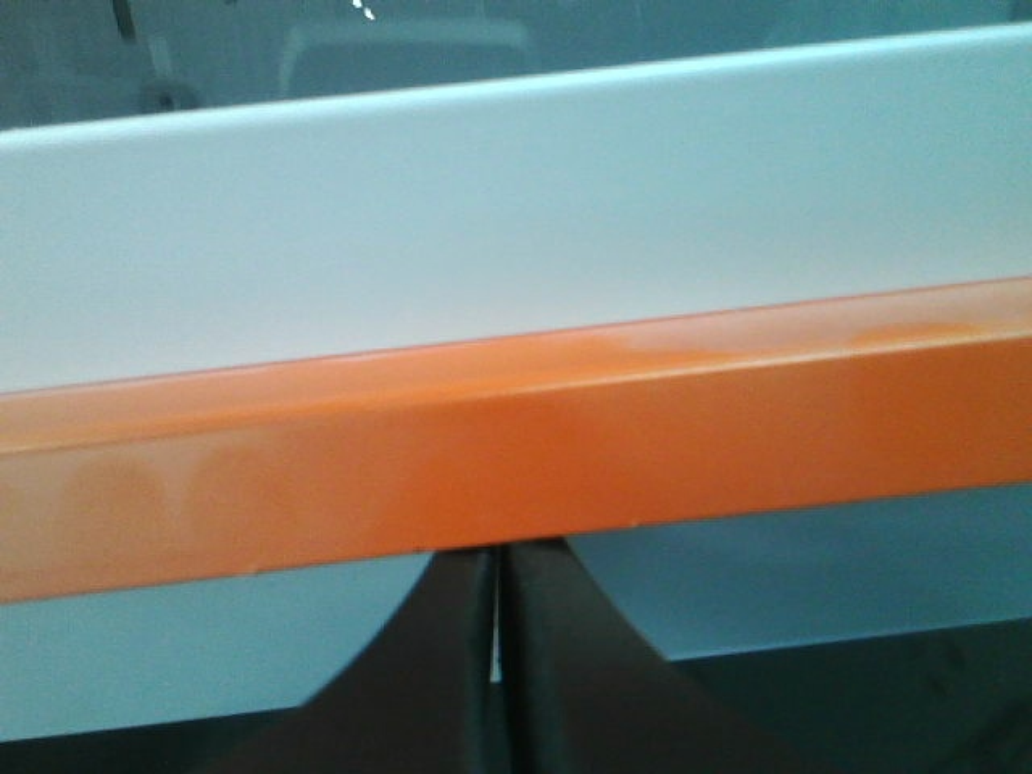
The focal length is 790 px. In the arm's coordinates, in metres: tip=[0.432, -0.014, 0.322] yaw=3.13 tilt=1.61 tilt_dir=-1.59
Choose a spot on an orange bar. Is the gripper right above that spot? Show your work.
Orange bar: at (255, 468)
Where the gripper would land: (500, 548)
Offset right in the image ~ -0.031 m
Offset up in the image ~ -0.010 m, ignoring height (the point only appears above the landing spot because of the viewpoint)
Image right, in the arm's axes = (cos(yaw), sin(yaw)) = (cos(3.13), sin(3.13)) = (-1.000, 0.012)
Image up, in the arm's axes = (-sin(yaw), cos(yaw)) = (-0.012, -1.000)
Move = offset right * image right + offset up * image up = -0.031 * (-1.000, 0.012) + (-0.010) * (-0.012, -1.000) = (0.031, 0.010) m
Goal = tip + move = (0.432, -0.014) + (0.031, 0.010) = (0.463, -0.004) m
Length of the move = sqrt(0.031**2 + 0.010**2) = 0.033 m
Lined up (within 0.02 m)? 0.033 >= 0.02, so no
